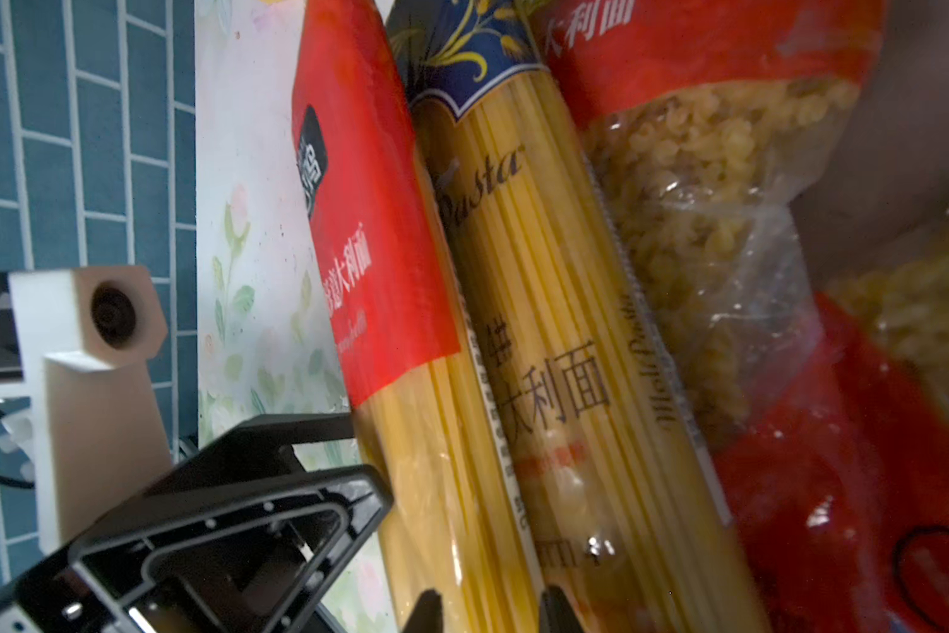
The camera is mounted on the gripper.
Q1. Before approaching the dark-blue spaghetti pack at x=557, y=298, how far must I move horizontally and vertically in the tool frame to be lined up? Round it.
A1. right 2 cm, up 6 cm

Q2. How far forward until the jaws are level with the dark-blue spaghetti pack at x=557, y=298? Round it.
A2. around 3 cm

